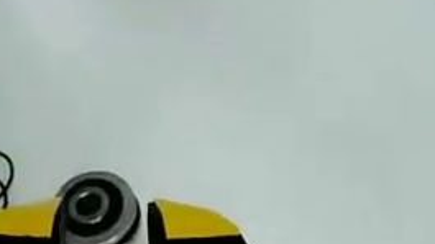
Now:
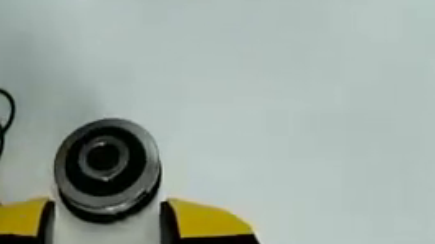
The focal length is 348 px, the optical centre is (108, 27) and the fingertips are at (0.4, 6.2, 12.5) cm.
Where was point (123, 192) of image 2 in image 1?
[109, 230]
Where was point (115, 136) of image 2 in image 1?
[98, 186]
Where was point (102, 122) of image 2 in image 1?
[86, 174]
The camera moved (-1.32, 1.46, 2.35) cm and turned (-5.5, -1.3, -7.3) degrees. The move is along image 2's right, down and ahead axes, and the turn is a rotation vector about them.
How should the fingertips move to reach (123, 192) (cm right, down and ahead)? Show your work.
Match in image 1: (109, 230)
Lens distortion: too large to triangulate
Depth by eye ≈ 11.9 cm
Right of the camera ≈ 0.5 cm
Down from the camera ≈ 6.1 cm
Offset = (right, down, depth) - fingertips = (0.5, 6.1, 11.9) - (0.4, 6.2, 12.5) = (0.1, -0.1, -0.6) cm
Between the fingers? yes
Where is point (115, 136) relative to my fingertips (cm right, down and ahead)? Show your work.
Match in image 1: (98, 186)
Lens distortion: too large to triangulate
Depth by eye ≈ 13.4 cm
Right of the camera ≈ 0.3 cm
Down from the camera ≈ 4.4 cm
Offset = (right, down, depth) - fingertips = (0.3, 4.4, 13.4) - (0.4, 6.2, 12.5) = (-0.1, -1.8, 0.9) cm
Between the fingers? no
